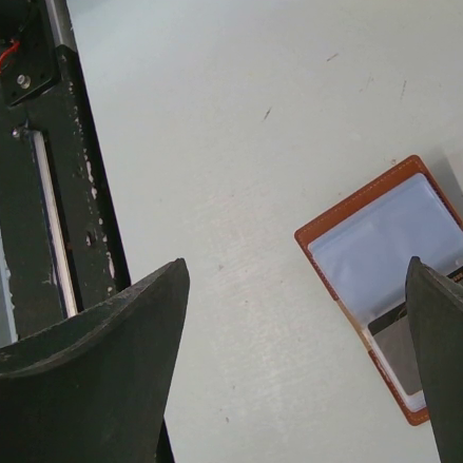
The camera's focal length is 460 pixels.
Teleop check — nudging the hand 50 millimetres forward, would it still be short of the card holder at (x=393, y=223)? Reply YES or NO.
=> YES
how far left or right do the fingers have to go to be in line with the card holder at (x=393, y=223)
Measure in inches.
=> right: 2.6 inches
